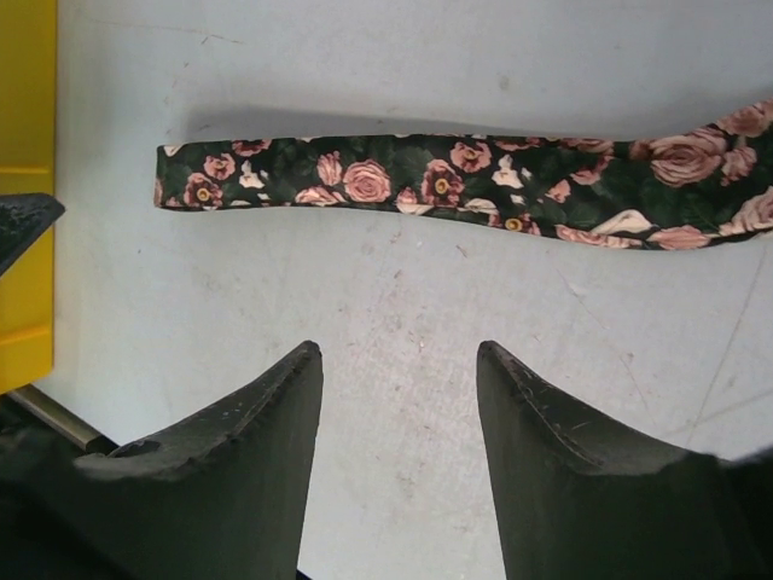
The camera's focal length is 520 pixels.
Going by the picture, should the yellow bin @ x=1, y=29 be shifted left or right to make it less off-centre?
Right

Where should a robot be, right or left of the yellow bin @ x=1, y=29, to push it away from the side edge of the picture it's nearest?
Left

